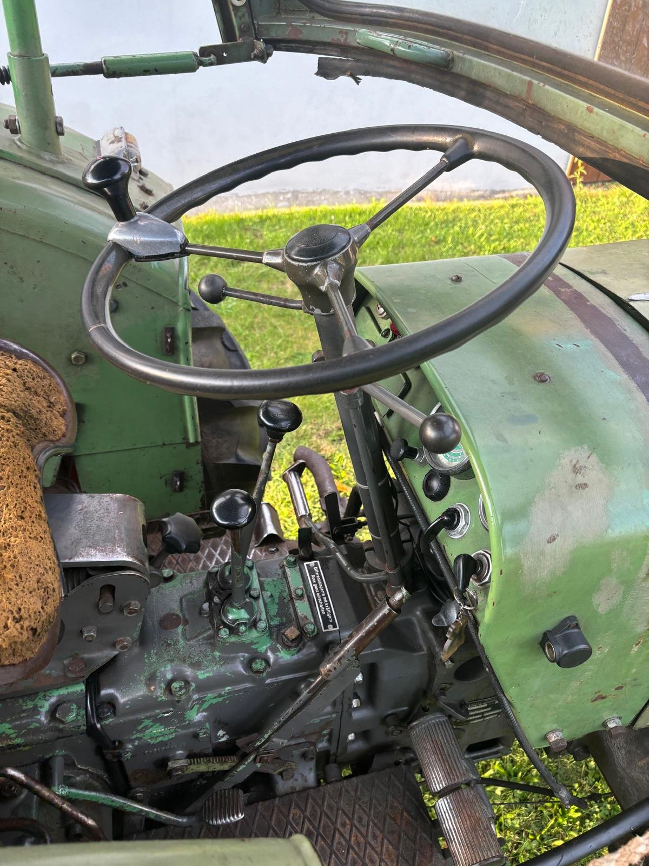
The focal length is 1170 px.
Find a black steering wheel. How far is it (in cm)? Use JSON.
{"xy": [317, 261], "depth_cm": 102.6}
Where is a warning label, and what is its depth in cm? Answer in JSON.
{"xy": [321, 596], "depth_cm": 131.3}
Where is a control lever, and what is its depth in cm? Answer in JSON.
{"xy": [276, 431], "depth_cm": 118.9}
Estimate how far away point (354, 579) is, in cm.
133.4
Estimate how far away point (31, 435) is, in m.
1.198
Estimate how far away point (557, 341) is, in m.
1.221
